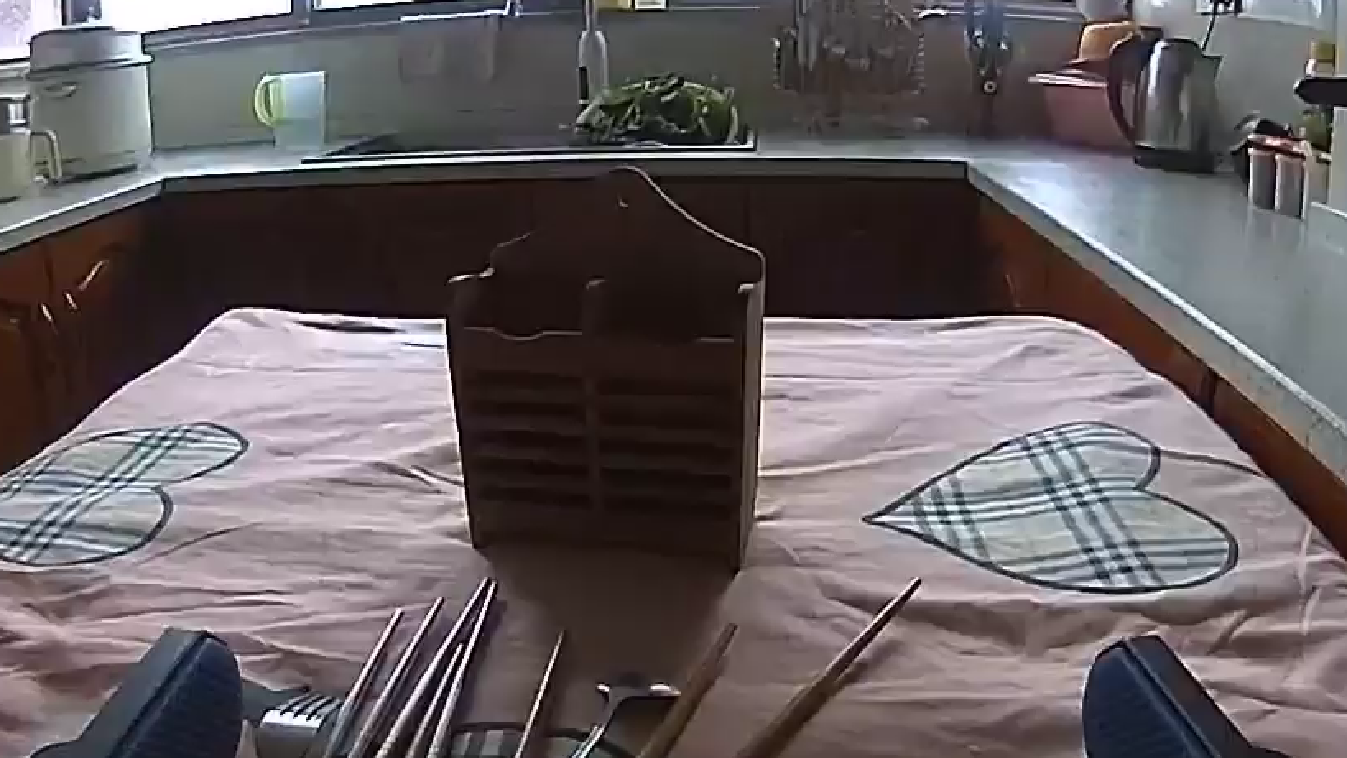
If I want to set a napkin beside the rice cooker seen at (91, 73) on the side facing the kettle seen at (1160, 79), which side of the rice cooker is that in the image, left or right?
Right
Reading across the image the way English is read, which one comes later, the rice cooker or the kettle?
The kettle
